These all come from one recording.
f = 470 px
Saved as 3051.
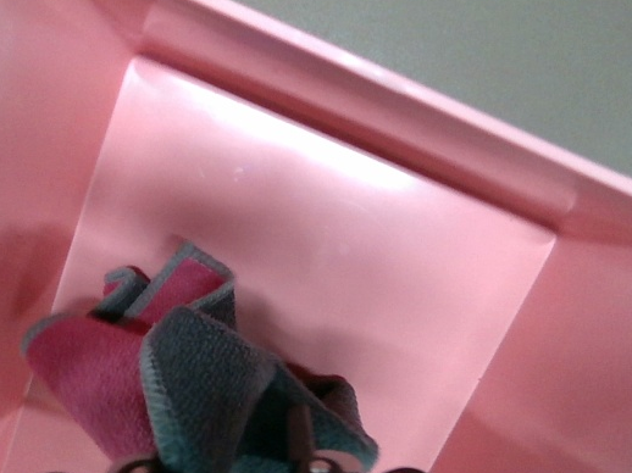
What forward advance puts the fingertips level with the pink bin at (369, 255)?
Approx. 7.9 centimetres.
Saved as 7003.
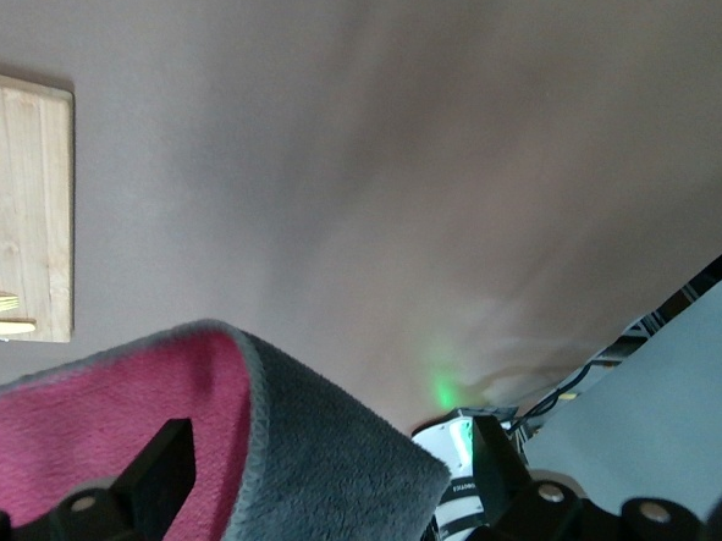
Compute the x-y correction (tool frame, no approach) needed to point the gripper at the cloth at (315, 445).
Left 0.6 centimetres and down 0.7 centimetres.
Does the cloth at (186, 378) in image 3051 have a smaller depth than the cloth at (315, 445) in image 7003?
Yes.
